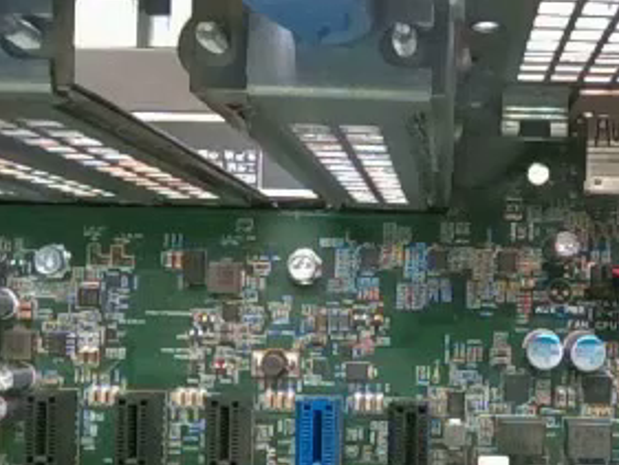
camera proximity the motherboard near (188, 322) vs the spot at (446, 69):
spot at (446, 69)
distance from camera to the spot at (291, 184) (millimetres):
177
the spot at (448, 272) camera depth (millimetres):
198
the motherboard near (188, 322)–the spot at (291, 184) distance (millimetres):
49
